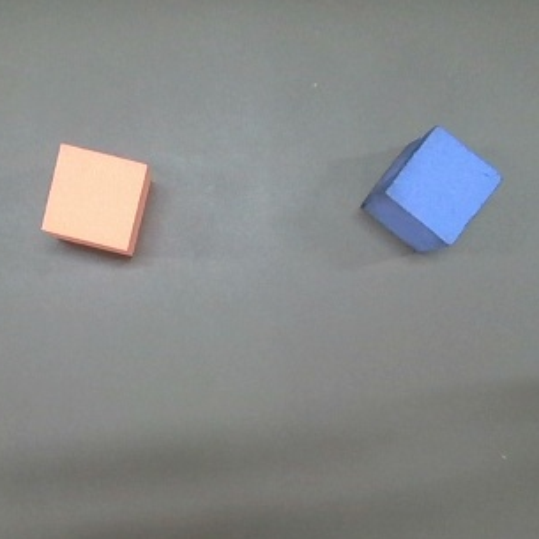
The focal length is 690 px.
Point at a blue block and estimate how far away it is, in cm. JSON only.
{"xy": [439, 182], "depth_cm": 45.5}
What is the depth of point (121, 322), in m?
0.523
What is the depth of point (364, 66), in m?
0.508
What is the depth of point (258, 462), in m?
0.535
